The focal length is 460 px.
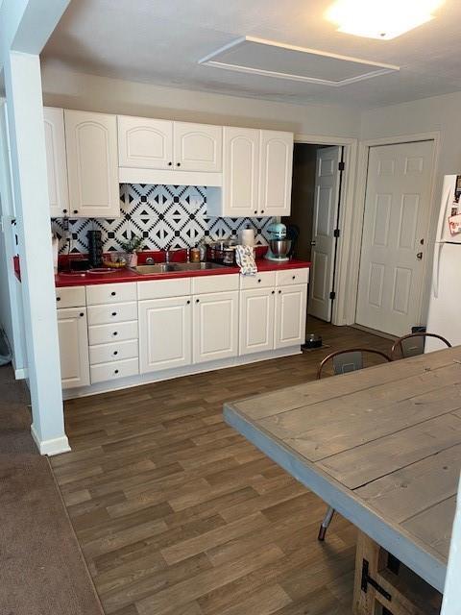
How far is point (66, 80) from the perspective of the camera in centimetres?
356

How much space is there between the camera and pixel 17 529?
213cm

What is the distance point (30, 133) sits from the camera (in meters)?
2.35

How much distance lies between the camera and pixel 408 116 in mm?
4594

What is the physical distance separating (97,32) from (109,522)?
2.69 m

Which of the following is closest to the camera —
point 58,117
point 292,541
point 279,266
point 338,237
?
point 292,541

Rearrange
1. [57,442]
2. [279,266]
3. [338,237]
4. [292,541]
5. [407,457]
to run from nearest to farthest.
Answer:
[407,457] → [292,541] → [57,442] → [279,266] → [338,237]

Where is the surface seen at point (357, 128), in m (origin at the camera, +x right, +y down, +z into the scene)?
(1.40, -1.98, 5.11)

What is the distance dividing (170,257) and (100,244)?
0.66 metres

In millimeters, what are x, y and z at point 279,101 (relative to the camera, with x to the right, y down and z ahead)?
(472, -2004, 4504)

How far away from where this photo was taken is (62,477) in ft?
8.25

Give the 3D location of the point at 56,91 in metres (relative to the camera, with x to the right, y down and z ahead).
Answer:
(-1.33, -1.65, 3.54)

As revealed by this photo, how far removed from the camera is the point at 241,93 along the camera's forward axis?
4.18 metres

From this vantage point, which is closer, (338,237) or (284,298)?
(284,298)

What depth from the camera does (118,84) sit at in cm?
377

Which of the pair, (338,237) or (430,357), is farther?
(338,237)

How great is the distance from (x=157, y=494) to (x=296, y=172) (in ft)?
15.8

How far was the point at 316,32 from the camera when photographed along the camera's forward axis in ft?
8.67

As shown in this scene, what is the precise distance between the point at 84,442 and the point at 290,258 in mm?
2741

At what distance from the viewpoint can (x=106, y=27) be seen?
2.64m

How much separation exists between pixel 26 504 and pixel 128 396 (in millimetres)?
1311

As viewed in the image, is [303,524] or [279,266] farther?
[279,266]

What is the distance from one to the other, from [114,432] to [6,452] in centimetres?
63
